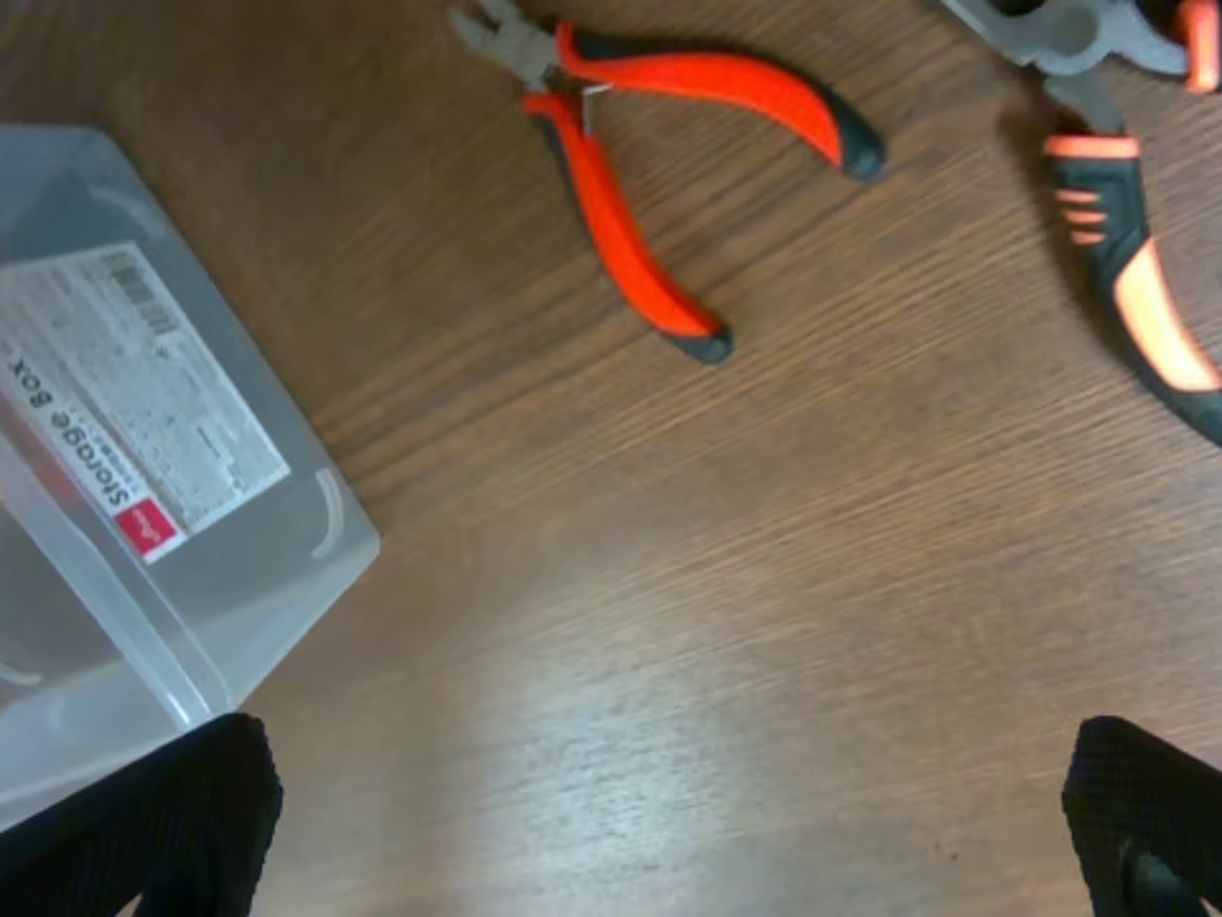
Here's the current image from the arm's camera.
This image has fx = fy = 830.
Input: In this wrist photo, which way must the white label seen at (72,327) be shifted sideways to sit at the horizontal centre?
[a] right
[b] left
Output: [a] right
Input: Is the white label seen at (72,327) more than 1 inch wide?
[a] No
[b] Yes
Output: [b] Yes
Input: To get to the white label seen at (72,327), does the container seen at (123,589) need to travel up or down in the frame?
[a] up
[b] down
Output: [a] up
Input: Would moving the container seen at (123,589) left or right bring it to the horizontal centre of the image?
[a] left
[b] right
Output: [b] right
